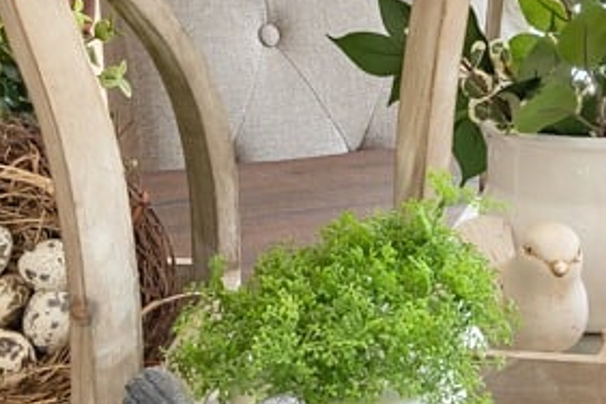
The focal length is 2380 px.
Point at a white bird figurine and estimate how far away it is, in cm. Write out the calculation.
Position in the image: (546, 289)
Opposite edges: (544, 222), (549, 351)
Apparent size = √((549 − 544)² + (351 − 222)²) = 129 px
Actual size ≈ 7.3 cm
Distance from the camera = focal length × actual size ÷ apparent size = 2380 × 7.3 ÷ 129 = 134.7 cm
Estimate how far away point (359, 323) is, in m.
1.190
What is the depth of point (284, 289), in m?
1.204
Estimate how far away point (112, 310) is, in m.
1.225
